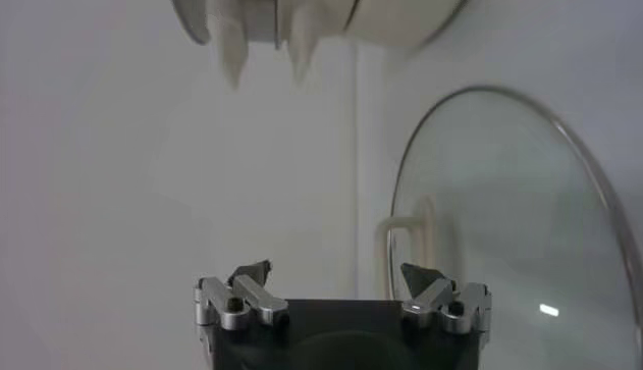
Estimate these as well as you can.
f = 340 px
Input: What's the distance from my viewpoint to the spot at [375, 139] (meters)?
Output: 0.494 m or so.
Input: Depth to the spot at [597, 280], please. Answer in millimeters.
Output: 171 mm from the camera.
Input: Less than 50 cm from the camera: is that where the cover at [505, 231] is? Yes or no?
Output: Yes.
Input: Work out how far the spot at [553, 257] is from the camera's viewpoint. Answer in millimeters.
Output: Looks like 195 mm.
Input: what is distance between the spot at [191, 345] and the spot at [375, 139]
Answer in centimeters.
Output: 45.7 cm
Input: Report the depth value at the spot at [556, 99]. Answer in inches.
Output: 7.5 in or so.
